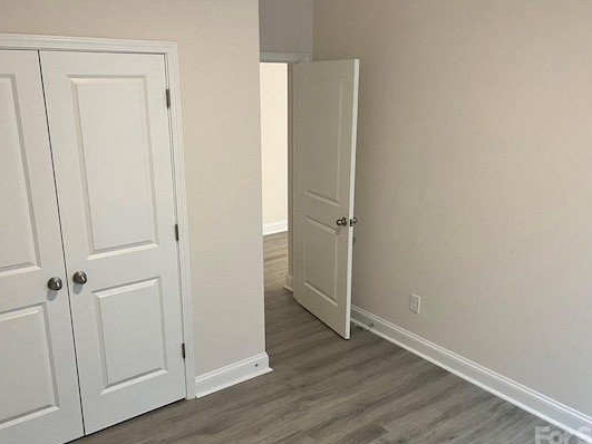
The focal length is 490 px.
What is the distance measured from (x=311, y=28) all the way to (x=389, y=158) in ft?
4.24

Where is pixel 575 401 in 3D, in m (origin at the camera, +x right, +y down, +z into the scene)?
(1.51, 0.96, 2.65)

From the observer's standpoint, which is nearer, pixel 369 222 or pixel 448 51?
pixel 448 51

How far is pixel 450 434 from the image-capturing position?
266 cm

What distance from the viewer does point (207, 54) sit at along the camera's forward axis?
2646 mm

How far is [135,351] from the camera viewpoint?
2.73m

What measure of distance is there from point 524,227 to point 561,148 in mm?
462

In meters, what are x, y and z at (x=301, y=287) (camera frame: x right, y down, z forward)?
(0.05, 0.56, 4.25)

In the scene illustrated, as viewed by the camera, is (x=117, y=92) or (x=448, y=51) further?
(x=448, y=51)

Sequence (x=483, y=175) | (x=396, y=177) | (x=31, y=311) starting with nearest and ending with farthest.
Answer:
(x=31, y=311) < (x=483, y=175) < (x=396, y=177)

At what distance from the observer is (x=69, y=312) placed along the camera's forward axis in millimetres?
2472

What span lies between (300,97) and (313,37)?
503 millimetres

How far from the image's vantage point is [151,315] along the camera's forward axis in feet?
8.99

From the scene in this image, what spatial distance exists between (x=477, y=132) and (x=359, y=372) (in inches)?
66.8

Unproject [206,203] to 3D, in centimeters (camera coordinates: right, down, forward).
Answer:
(-51, -10, 280)

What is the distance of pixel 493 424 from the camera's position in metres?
2.74

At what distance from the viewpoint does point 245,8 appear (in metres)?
2.73

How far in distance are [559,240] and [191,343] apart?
6.97 feet

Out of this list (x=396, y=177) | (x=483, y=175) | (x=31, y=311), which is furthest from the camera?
(x=396, y=177)

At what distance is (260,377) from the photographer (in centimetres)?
321

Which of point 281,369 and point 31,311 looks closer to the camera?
point 31,311

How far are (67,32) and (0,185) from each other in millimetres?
753

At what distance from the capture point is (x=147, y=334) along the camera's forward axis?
9.03ft
